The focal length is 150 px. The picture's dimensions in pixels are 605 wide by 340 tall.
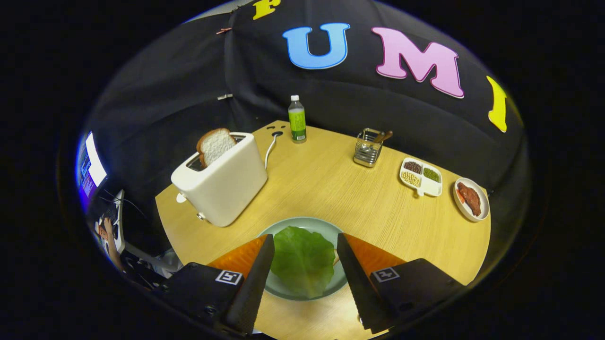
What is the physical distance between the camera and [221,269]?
0.07 metres

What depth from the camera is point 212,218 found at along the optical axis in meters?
0.28

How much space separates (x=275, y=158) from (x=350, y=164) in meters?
0.25

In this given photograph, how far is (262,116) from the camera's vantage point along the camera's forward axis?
2.859 ft

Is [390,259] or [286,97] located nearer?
[390,259]

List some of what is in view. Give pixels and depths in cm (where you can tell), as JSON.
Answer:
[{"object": "bread slice", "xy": [215, 145], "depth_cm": 26.5}, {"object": "plate", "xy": [283, 288], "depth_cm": 19.5}, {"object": "toaster", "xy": [222, 184], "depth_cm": 26.9}, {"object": "lettuce leaf", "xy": [302, 259]}]

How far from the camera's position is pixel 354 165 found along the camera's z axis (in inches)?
18.67

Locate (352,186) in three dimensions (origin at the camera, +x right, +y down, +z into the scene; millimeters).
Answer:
(122, 33, 403)

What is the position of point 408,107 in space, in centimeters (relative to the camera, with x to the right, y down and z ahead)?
(36.7, -28.5, 41.7)

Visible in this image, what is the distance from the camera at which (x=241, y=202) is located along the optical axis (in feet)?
1.10

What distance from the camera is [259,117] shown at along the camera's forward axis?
0.89 m

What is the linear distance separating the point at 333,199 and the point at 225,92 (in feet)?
3.17

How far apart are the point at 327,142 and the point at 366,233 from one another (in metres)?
0.42

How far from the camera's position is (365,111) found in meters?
0.54

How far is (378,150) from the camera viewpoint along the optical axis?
0.43 metres

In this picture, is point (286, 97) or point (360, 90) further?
point (286, 97)

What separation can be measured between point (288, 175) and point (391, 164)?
1.113 ft
